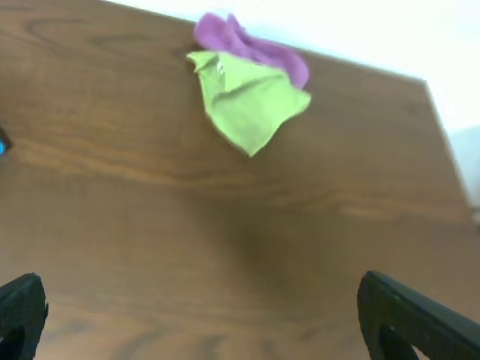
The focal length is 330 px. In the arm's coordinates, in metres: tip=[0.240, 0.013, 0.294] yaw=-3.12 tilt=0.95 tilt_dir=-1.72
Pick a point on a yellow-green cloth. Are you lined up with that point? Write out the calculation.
Yellow-green cloth: at (253, 100)
Where the gripper would land if lowered vertically: (135, 338)
Gap right in the image ≈ 0.144 m
Gap up in the image ≈ 0.327 m
Image right, in the arm's axes = (cos(yaw), sin(yaw)) = (cos(-3.12), sin(-3.12)) = (-1.000, -0.022)
Image up, in the arm's axes = (-sin(yaw), cos(yaw)) = (0.022, -1.000)
Move = gap right × image right + gap up × image up = 0.144 × (-1.000, -0.022) + 0.327 × (0.022, -1.000) = (-0.137, -0.330) m
Goal = tip + move = (0.240, 0.013) + (-0.137, -0.330) = (0.103, -0.317) m
Length of the move = √((-0.137)² + (-0.330)²) = 0.357 m
Lined up (within 0.02 m)? 0.357 ≥ 0.02, so no
